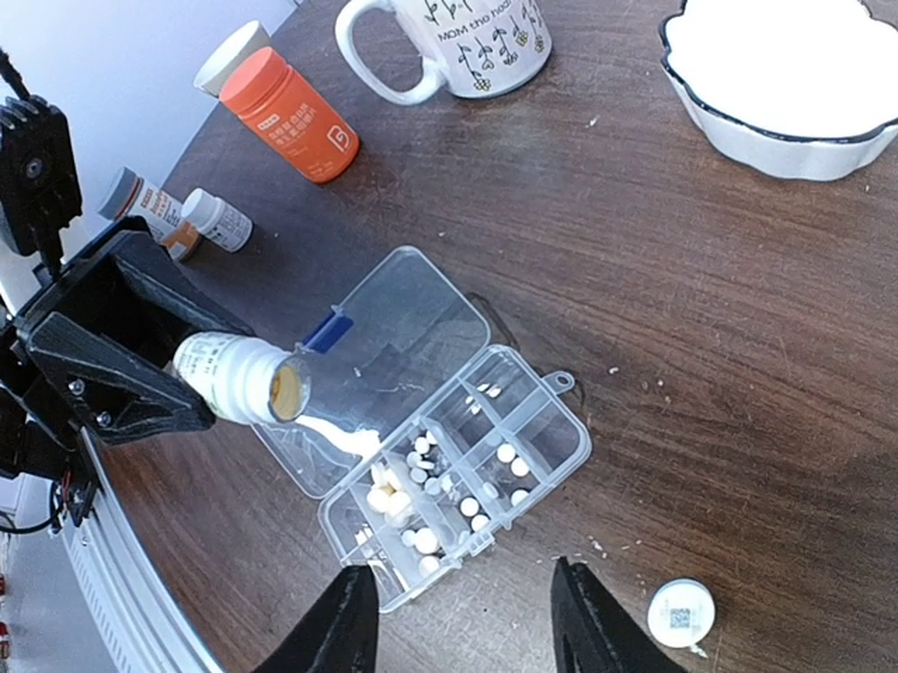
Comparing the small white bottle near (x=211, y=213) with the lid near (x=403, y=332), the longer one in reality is the lid.
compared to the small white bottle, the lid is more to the right in this shot.
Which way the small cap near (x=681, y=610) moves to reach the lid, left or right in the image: left.
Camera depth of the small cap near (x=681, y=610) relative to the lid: closer.
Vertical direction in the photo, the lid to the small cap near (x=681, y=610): down.
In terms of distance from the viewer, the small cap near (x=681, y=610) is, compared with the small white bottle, closer.
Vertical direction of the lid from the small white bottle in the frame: down
